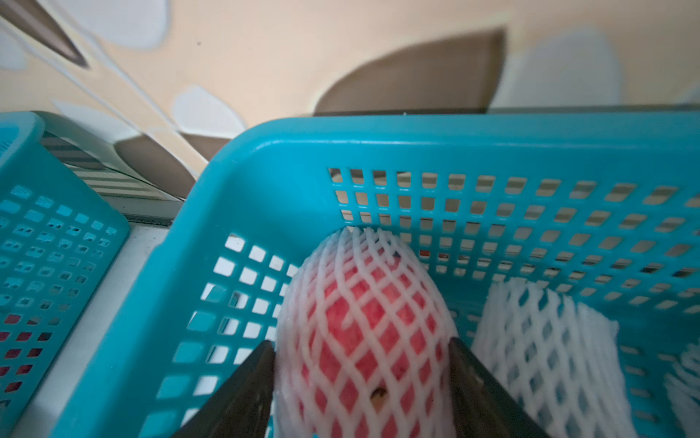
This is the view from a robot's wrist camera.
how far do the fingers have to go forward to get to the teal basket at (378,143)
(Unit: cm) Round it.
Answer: 3 cm.
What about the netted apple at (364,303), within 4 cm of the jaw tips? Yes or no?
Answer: Yes.
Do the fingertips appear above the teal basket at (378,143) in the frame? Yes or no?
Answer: No.
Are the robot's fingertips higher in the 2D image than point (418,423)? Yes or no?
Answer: Yes.
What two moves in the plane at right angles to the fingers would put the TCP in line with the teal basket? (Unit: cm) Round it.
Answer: 1 cm to the right, 7 cm up.
